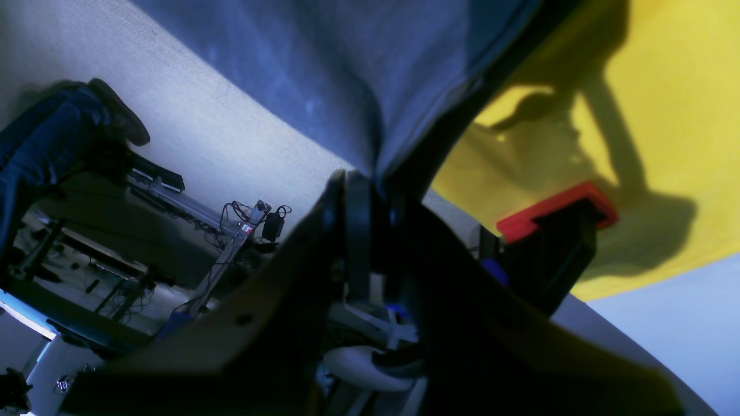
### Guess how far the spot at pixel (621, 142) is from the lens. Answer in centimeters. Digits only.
13.2

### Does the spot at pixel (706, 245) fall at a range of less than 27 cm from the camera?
yep

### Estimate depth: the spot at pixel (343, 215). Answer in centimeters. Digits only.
9.6

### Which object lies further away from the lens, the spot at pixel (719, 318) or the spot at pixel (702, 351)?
spot at pixel (702, 351)

